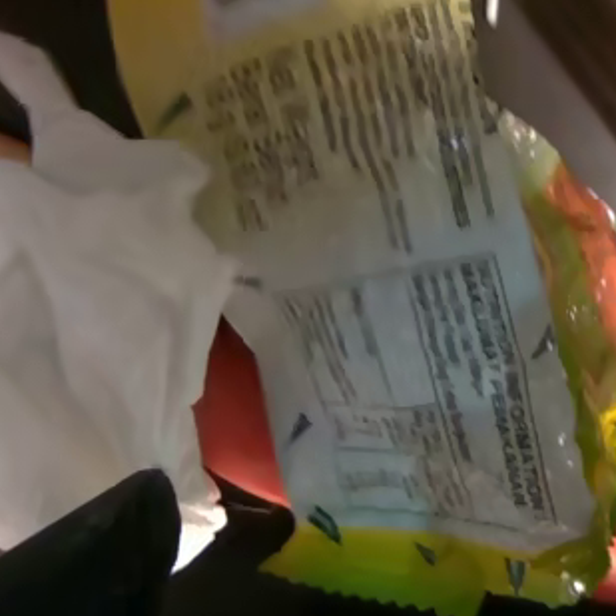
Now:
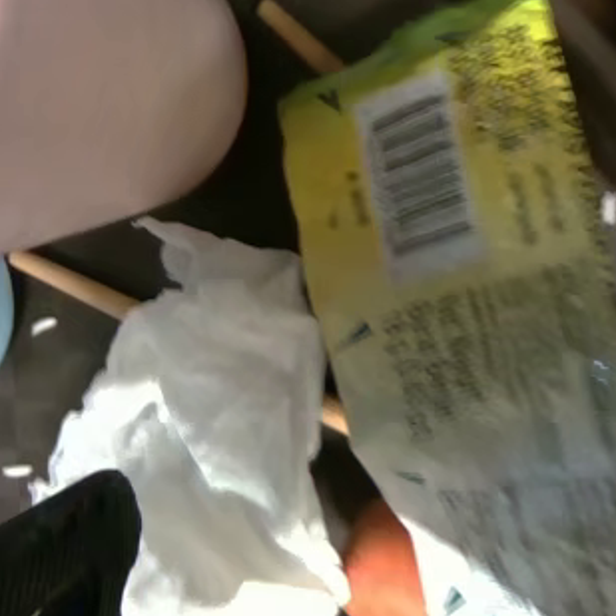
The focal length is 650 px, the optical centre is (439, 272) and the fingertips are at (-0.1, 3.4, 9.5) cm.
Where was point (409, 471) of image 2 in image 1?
[244, 275]
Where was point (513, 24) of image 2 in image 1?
out of view
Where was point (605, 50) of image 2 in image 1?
out of view
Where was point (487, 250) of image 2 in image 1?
out of view
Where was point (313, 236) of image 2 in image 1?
out of view
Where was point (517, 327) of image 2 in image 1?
[360, 87]
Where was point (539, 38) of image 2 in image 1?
out of view
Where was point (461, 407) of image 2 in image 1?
[297, 190]
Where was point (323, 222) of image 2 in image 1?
out of view
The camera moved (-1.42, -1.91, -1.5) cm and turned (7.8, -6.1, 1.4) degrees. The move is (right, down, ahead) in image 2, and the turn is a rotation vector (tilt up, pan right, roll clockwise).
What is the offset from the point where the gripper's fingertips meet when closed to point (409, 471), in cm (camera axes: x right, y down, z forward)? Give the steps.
Same point in image 1: (244, 275)
Lens distortion: small
With the camera's turn undone = (244, 275) rotated by (-7.8, 6.1, -1.4) degrees = (317, 367)
Parallax in y = 367 - 471 = -104 px
Pixels from centre = 367 - 272 = 95 px
Depth = (focal length · move down - pixels from centre · move ahead) / parallax = (650 · (-1.91) - 95 · (-1.5)) / (-104) = (-1241.5 - (-142.5)) / (-104) = -1099 / (-104) = 10.6 cm
Right of the camera = (x - centre x) · depth / focal length = (409 - 439) · 10.6 / 650 = -0.5 cm
Down from the camera = (y - centre y) · depth / focal length = (471 - 272) · 10.6 / 650 = 3.2 cm
From the fingertips = (right, down, depth) - fingertips = (-0.5, 3.2, 10.6) - (-0.1, 3.4, 9.5) = (-0.4, -0.2, 1.1) cm
Is that point where the fingertips would close? maybe
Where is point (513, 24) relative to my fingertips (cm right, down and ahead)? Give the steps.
Same point in image 1: out of view, so can't triangulate
Estimated depth ≈ 9.3 cm
Right of the camera = (x - centre x) · depth / focal length = (513 - 439) · 9.3 / 650 = 1.1 cm
Down from the camera = (y - centre y) · depth / focal length = (24 - 272) · 9.3 / 650 = -3.5 cm
From the fingertips = (right, down, depth) - fingertips = (1.1, -3.5, 9.3) - (-0.1, 3.4, 9.5) = (1.2, -6.9, -0.2) cm
Is that point where the fingertips would close? no
